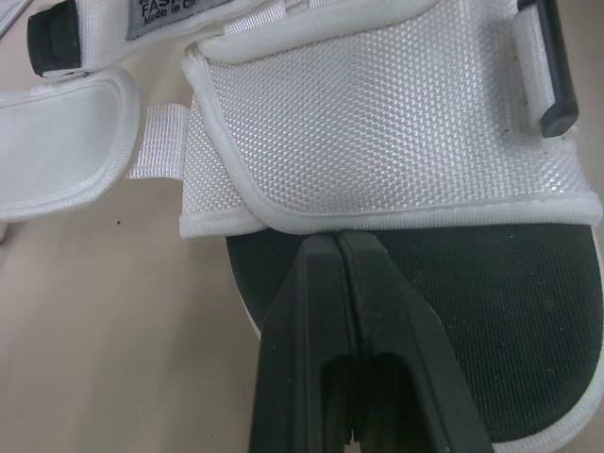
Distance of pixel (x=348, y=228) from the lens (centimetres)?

9.0

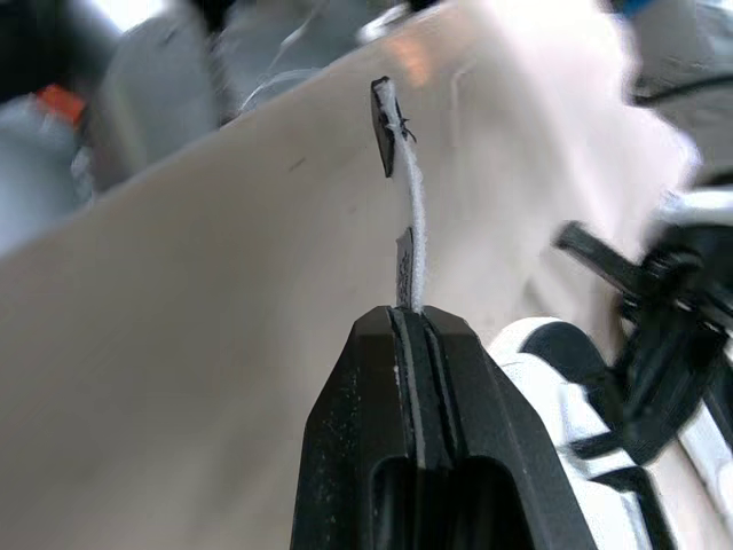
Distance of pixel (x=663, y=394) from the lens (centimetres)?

16.6

